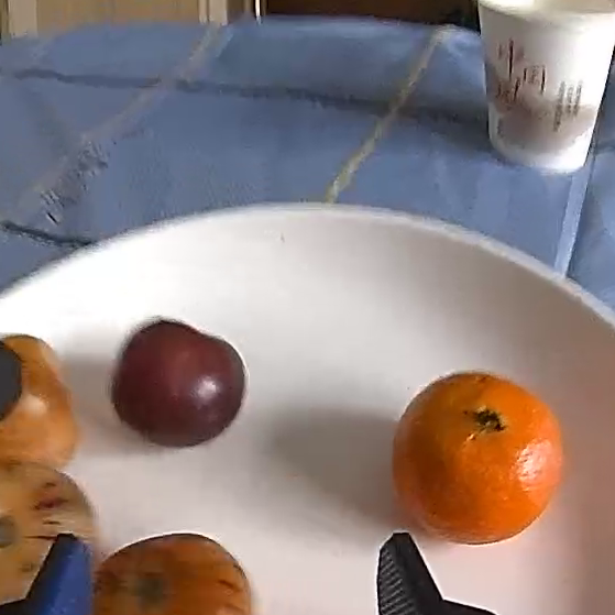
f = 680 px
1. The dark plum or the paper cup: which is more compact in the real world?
The dark plum
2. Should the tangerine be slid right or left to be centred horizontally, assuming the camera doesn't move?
Left
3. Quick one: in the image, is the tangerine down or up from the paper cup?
Down
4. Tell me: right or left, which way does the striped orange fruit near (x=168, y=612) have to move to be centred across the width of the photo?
Right
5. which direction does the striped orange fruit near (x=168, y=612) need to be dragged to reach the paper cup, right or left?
Right
